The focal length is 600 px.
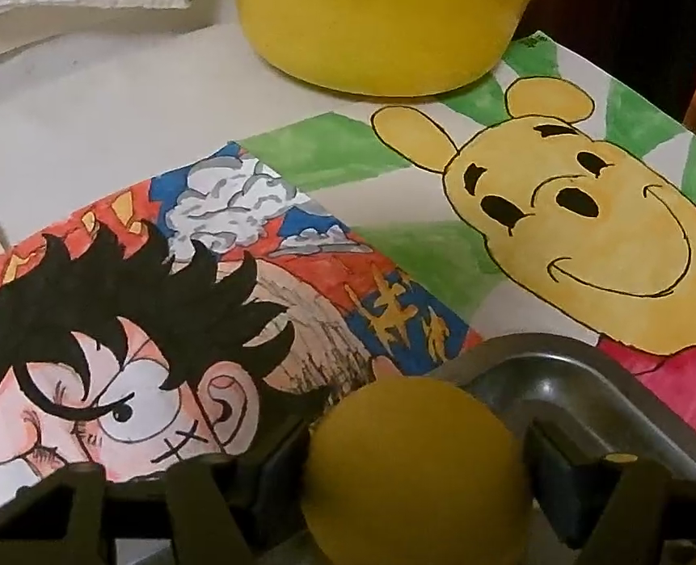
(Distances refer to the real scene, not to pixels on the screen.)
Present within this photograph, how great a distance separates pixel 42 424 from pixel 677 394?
23.7 cm

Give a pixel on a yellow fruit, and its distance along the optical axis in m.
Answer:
(415, 487), 0.117 m

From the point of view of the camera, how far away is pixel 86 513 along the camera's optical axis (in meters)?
0.082

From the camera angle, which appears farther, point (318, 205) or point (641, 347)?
point (318, 205)

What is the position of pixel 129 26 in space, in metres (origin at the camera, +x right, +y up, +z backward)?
(-0.147, 0.167, -0.351)

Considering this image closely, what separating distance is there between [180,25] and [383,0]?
0.180 metres

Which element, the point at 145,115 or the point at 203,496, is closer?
the point at 203,496

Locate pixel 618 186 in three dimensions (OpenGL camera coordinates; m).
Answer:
(0.149, 0.054, -0.305)

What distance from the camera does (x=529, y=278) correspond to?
24.8cm

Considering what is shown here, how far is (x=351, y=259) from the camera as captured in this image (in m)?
0.240

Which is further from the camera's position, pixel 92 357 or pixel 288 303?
pixel 288 303

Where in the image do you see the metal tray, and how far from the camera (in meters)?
(581, 390), 0.192 meters

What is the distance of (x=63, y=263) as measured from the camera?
0.755 feet

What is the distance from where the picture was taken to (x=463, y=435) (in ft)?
0.396

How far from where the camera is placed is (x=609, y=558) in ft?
0.217

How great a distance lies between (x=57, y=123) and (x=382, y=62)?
0.185m

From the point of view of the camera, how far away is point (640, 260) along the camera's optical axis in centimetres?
26.8

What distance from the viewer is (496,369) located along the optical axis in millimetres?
192

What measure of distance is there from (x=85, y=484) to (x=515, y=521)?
0.087 metres
